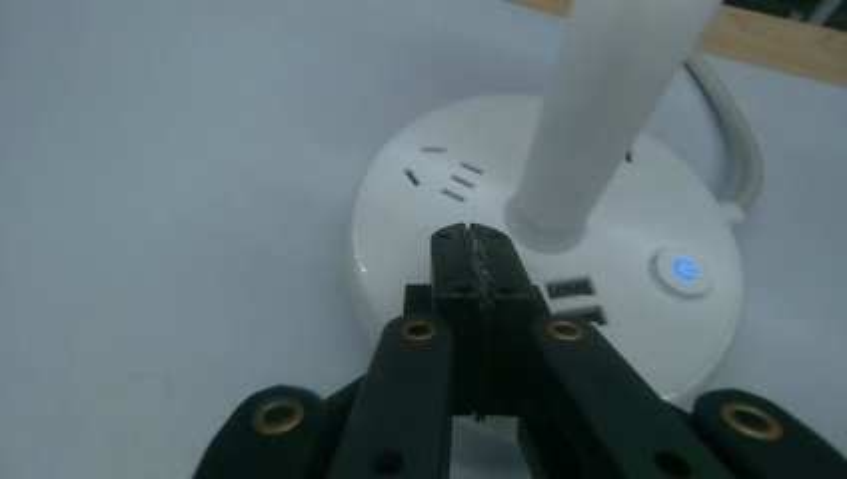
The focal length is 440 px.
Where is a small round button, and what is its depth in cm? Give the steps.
Location: (680, 270)
Endpoints: (654, 258), (709, 285)
Size in the image = sqrt((709 - 654)^2 + (285 - 258)^2) = 61 px
Actual size: about 1.6 cm
Distance from the camera = focal length * actual size / size in the image = 440 * 1.6 / 61 = 11.5 cm
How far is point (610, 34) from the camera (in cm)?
7.4
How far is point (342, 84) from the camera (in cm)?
20.5
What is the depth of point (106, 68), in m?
0.205
